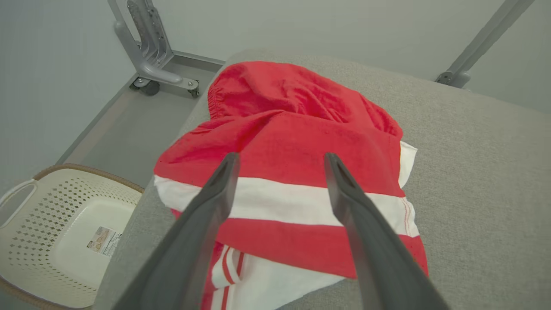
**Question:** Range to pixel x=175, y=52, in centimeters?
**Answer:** Pixel x=175, y=52 sits about 81.7 cm away.

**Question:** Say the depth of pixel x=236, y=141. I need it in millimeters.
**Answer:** Estimated at 188 mm.

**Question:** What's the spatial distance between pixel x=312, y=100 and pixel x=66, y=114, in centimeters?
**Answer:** Just about 65.7 cm.

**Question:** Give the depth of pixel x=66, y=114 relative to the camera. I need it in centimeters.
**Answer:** 52.7 cm.

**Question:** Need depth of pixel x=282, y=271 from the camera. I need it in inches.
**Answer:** Pixel x=282, y=271 sits about 6.8 in away.

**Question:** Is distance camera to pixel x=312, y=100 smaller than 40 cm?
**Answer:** Yes

